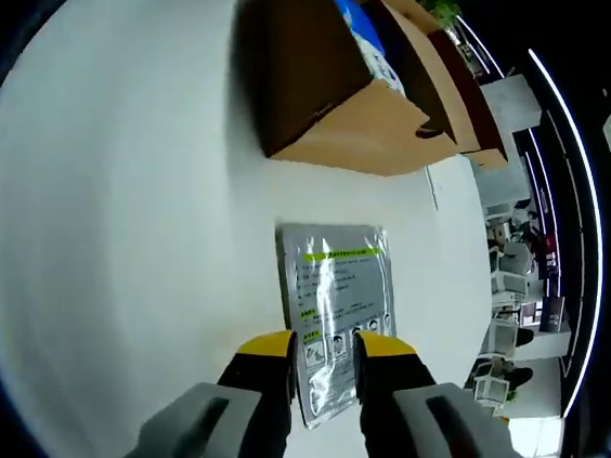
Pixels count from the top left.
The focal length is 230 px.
Operator: how far apart the spot at pixel <377, 70> and the spot at pixel <190, 349>
Report lengths in centimetres.
Robot: 24.3cm.
Operator: Judging from the image, how far is the spot at pixel <313, 424> from the silver pouch @ <335, 297>, in centimetres?
Robot: 11.1cm.
Operator: The spot at pixel <190, 349> — depth, in centimetres?
Robot: 10.2cm.
Operator: Give the depth of the silver pouch @ <335, 297> relative to the camera. Report lengths in centimetres.
Robot: 16.6cm.
Operator: Depth estimate for the spot at pixel <377, 70>, please. Report lengths in centimetres.
Robot: 15.5cm.
Operator: How far off is the spot at pixel <424, 75> from whoever took this picture, in centimetres?
Robot: 18.7cm.
Operator: Is the gap between the camera and the spot at pixel <313, 424> smaller than 8cm?
Robot: No.
